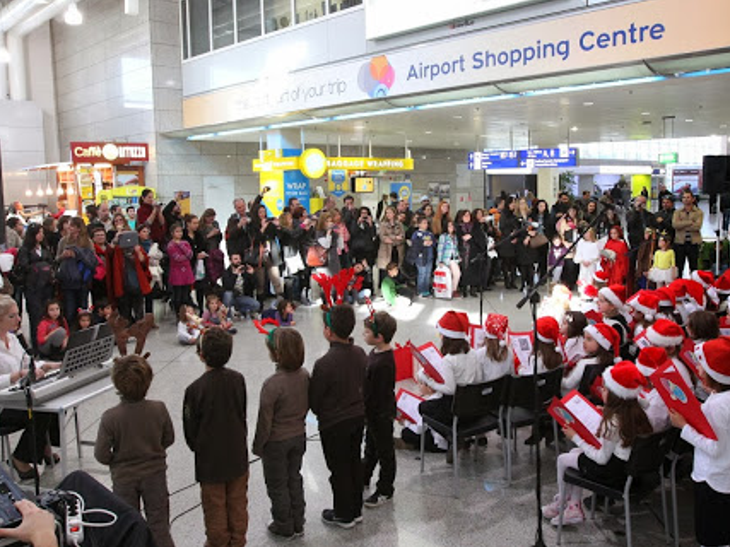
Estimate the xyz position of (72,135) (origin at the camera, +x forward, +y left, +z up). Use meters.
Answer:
(20.82, 9.52, 4.55)

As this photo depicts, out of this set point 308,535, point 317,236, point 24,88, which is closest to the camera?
point 308,535

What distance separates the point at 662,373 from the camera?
3.03 metres

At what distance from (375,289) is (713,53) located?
6901 mm

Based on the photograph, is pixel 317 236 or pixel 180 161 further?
pixel 180 161

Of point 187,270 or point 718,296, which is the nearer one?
point 718,296

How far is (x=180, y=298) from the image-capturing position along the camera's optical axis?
395 inches

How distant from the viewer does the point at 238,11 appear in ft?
47.7

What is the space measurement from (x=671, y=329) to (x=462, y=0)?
7.35 m

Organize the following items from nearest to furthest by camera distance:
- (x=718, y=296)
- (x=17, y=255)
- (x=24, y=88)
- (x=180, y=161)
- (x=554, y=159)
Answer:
(x=718, y=296) < (x=17, y=255) < (x=554, y=159) < (x=180, y=161) < (x=24, y=88)

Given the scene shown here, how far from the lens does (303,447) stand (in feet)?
12.7

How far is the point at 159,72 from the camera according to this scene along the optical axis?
16299mm

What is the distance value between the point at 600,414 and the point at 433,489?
1491 millimetres

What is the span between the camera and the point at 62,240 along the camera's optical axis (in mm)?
8525

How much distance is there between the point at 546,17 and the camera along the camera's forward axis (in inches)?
338

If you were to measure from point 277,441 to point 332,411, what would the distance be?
14.1 inches

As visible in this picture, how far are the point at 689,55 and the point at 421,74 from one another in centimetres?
448

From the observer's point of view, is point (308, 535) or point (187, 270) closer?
point (308, 535)

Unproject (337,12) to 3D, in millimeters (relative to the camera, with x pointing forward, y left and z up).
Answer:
(11940, 529, 5154)

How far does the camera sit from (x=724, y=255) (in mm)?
11612

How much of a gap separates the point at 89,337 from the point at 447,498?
2737 millimetres

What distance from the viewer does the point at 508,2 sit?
29.0 ft

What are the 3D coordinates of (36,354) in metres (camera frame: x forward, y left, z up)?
(6.16, 3.08, -0.75)
